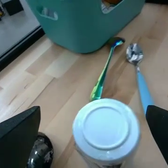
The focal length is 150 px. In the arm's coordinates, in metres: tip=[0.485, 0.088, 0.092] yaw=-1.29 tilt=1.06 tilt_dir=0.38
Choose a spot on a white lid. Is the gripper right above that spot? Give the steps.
White lid: pixel (106, 125)
Going straight down, the gripper lands at: (94, 111)
Gap right in the image ≈ 0.008 m
Gap up in the image ≈ -0.012 m
Image right, in the arm's axes = (cos(yaw), sin(yaw)) = (cos(-1.29), sin(-1.29)) = (0.277, -0.961)
Image up, in the arm's axes = (-sin(yaw), cos(yaw)) = (0.961, 0.277)
Move = gap right * image right + gap up * image up = 0.008 * (0.277, -0.961) + (-0.012) * (0.961, 0.277) = (-0.009, -0.011) m
New position = tip + move = (0.485, 0.088) + (-0.009, -0.011) = (0.476, 0.077) m
Distance to move = sqrt((-0.009)^2 + (-0.011)^2) = 0.014 m
Lined up (within 0.02 m)? 0.014 < 0.02, so yes
